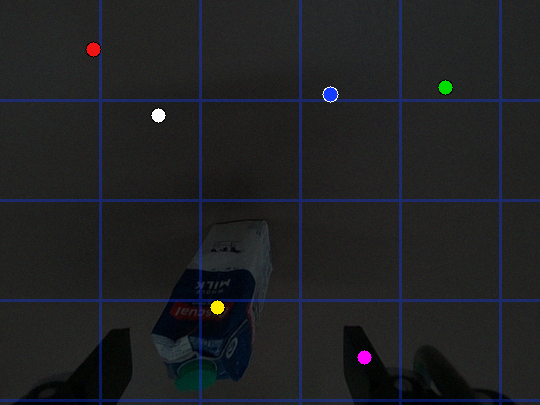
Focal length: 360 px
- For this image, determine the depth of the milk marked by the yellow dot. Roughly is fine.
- around 32 cm
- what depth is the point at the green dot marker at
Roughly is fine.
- around 39 cm
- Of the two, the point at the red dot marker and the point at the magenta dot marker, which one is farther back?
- the point at the red dot marker
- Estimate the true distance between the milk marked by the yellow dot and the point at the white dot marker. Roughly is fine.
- around 24 cm
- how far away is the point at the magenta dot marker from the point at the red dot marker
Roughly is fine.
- around 43 cm
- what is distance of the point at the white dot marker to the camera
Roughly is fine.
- around 42 cm
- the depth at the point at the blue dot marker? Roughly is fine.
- around 40 cm
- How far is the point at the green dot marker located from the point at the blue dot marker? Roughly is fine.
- around 12 cm
